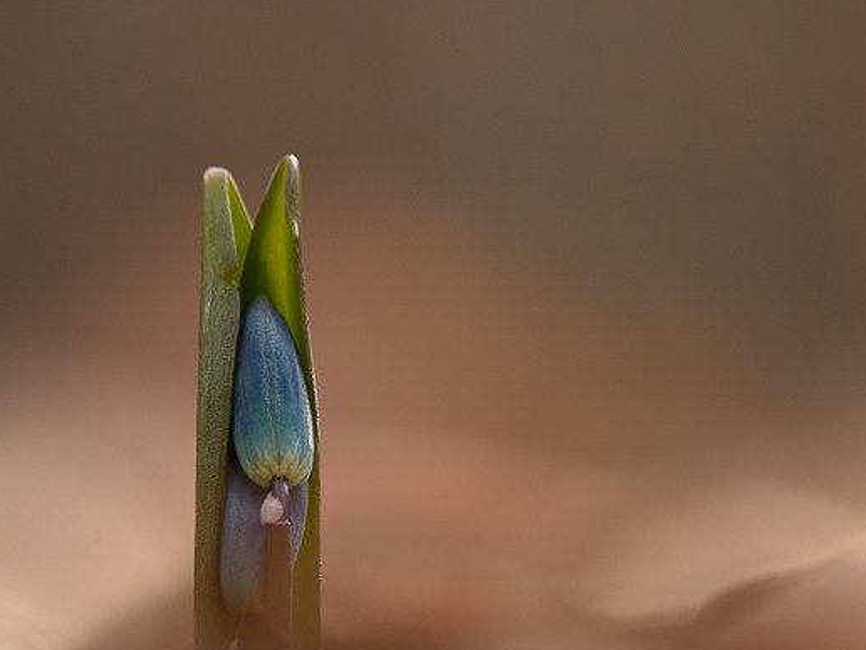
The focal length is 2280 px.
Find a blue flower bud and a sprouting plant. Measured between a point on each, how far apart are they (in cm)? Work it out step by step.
Blue flower bud: at (272, 400), depth ≈ 13.0 cm
Sprouting plant: at (254, 440), depth ≈ 13.1 cm
Difference across the image ≈ 0.2 cm
Depth difference = 13.1 − 13.0 = 0.1 cm
Straight-line distance = √(difference across the image² + depth difference²) = √(0.2² + 0.1²) = 0.2 cm
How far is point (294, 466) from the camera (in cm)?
13.0
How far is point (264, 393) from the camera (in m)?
0.130
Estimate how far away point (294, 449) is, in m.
0.130
